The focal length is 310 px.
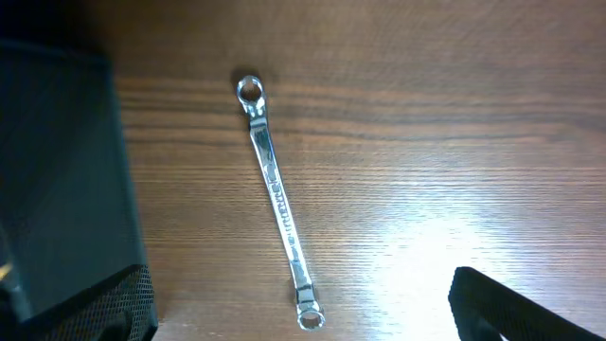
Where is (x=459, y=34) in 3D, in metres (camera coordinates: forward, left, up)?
(0.166, -0.087, 0.073)

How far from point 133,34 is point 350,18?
11.7cm

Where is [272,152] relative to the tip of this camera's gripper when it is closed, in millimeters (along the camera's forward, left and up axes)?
(85, 16, 44)

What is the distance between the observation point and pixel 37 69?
117 mm

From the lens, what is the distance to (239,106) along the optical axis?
0.573 feet

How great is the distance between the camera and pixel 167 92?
17.2 cm

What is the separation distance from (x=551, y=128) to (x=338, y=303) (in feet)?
0.569

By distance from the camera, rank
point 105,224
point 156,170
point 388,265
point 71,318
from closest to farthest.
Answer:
point 71,318 → point 105,224 → point 156,170 → point 388,265

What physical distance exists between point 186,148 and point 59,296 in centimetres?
9.1

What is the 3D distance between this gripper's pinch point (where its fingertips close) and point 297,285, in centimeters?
12.2

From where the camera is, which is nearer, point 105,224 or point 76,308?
point 76,308

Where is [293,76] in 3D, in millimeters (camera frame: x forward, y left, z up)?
(171, 4, 52)

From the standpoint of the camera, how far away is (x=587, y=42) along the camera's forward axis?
0.551 ft

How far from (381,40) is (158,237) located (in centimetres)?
17.9

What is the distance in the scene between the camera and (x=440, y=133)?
18.1cm

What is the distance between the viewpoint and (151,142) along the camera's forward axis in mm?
180

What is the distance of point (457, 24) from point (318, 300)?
19.0 cm

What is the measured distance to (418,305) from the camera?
215mm

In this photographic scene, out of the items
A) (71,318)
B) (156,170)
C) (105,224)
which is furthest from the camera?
(156,170)

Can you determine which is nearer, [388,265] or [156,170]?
[156,170]

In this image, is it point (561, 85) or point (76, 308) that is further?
point (561, 85)

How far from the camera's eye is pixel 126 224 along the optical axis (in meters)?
0.173

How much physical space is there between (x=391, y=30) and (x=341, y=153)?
72 millimetres

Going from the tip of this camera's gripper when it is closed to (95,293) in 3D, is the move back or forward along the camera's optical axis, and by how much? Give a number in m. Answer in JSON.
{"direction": "back", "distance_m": 0.022}

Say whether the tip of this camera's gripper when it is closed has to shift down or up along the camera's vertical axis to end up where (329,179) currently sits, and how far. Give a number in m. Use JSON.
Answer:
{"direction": "up", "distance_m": 0.029}

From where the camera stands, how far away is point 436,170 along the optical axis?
7.36 inches

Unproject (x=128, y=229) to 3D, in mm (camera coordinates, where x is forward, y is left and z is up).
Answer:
(176, 99, -35)
